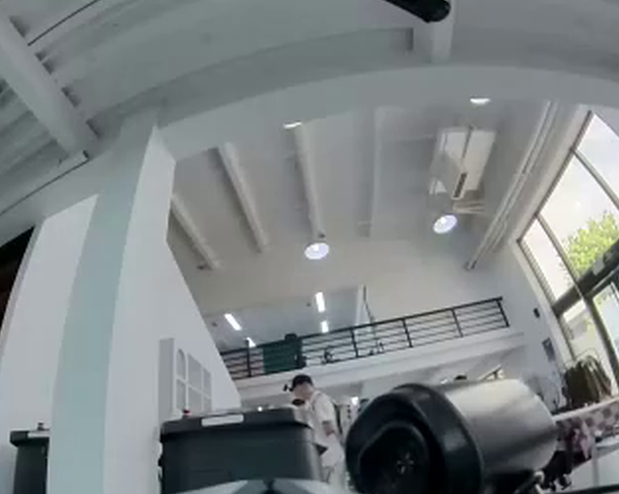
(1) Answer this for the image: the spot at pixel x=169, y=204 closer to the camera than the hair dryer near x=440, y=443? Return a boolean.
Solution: false
